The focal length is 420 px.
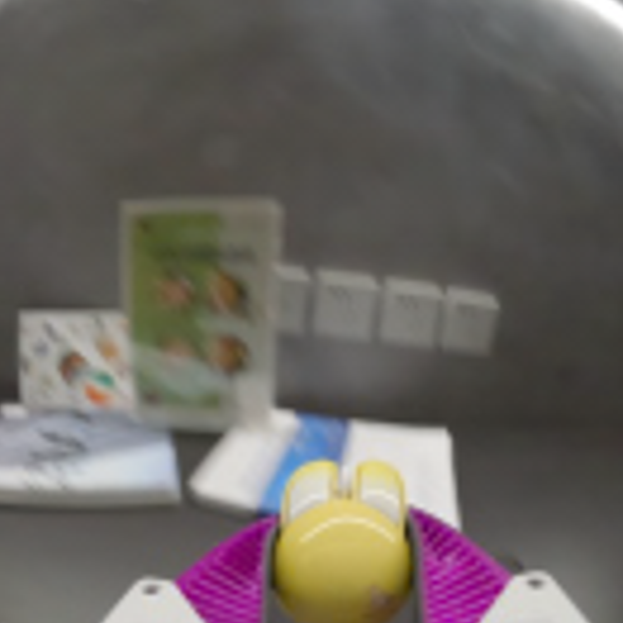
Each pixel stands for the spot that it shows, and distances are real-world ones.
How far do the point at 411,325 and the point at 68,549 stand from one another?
0.557 metres

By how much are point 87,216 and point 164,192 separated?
0.442ft

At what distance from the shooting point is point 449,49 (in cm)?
54.6

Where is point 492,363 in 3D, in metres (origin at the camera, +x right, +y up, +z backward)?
(0.309, -0.085, -0.663)

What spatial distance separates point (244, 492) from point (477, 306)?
0.448m

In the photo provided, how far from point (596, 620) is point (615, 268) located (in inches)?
24.65

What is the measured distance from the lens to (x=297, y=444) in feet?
1.751

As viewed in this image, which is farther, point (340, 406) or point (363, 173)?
point (340, 406)

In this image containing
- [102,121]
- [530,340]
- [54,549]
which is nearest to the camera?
[54,549]

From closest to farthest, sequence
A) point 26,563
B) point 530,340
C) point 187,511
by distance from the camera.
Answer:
point 26,563 → point 187,511 → point 530,340

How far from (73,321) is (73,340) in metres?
0.030

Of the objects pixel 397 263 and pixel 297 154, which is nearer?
pixel 297 154

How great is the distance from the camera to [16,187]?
0.555 meters

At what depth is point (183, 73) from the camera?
539mm

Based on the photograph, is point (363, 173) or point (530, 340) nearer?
point (363, 173)

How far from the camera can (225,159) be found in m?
0.575

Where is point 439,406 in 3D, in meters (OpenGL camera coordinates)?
(0.220, -0.160, -0.676)

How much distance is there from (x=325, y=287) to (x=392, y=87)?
0.328m

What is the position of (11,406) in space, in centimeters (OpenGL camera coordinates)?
(-48.6, -13.6, -52.5)

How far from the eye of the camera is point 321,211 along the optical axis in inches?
23.56

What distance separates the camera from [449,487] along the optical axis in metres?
0.462

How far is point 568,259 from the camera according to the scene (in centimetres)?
62.8

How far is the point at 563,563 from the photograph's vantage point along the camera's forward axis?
347 mm
